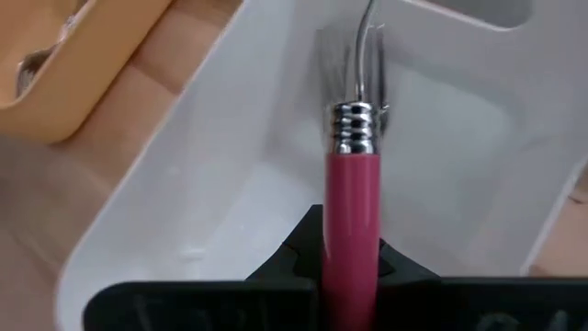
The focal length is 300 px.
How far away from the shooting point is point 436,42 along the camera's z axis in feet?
0.472

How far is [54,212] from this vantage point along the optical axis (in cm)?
21.9

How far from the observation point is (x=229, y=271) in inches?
6.91

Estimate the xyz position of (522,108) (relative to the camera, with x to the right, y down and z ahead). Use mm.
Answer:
(107, -28, 141)

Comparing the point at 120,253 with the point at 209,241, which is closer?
the point at 120,253

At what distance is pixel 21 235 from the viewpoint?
0.221 metres

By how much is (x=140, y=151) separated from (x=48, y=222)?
8.9 cm

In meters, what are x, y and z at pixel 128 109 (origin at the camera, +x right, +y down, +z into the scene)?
(-0.129, -0.043, 0.225)

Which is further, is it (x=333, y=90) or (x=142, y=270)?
(x=333, y=90)

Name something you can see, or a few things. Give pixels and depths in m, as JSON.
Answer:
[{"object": "red-pink handle", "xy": [352, 221], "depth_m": 0.054}]

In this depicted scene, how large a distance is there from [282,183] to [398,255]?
0.116m

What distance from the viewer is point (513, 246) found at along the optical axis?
0.482ft

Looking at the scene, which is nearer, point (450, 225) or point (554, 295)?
point (554, 295)

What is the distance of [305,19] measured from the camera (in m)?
0.147

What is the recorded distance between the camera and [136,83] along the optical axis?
0.229 m

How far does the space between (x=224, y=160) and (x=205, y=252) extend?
0.210 feet

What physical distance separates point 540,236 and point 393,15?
131 mm

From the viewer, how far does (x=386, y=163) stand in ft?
0.559
